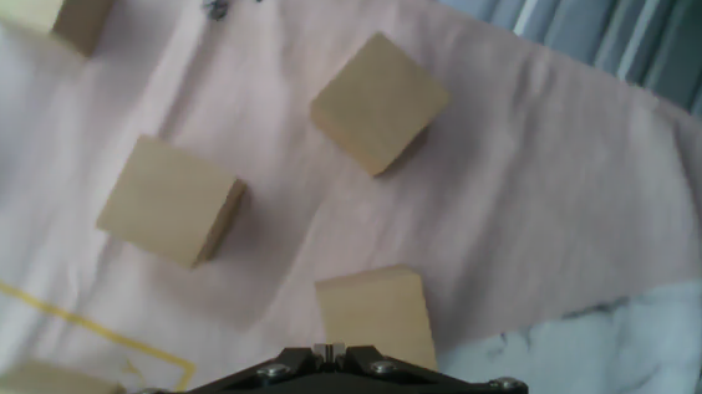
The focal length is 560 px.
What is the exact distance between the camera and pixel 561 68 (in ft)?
1.296

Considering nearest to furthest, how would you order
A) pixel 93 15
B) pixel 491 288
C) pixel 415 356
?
pixel 415 356 → pixel 93 15 → pixel 491 288

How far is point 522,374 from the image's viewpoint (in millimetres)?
387

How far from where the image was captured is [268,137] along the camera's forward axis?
0.375 m

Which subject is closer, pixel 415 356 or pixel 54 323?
pixel 415 356

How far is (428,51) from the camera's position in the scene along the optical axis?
386mm

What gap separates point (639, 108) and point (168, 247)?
1.073ft

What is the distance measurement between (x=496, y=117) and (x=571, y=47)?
7.6 cm

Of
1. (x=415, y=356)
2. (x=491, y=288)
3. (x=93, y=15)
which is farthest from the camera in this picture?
(x=491, y=288)

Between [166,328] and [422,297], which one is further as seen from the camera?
[166,328]

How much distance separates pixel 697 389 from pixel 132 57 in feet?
1.467

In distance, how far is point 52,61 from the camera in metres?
0.364

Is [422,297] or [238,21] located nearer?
[422,297]

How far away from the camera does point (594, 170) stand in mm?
395

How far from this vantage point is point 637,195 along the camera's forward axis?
0.397 meters

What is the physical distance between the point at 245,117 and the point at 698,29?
328 millimetres

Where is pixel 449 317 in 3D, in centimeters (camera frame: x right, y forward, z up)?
(6.7, 38.3, -8.2)

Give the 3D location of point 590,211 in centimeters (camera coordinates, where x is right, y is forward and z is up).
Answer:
(16.6, 39.4, -1.0)

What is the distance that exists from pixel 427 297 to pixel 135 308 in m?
0.193

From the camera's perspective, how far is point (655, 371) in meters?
0.393

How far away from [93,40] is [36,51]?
0.127ft

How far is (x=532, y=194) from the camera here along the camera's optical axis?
0.391 meters

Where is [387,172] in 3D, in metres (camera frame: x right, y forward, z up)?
(0.025, 0.382, 0.017)
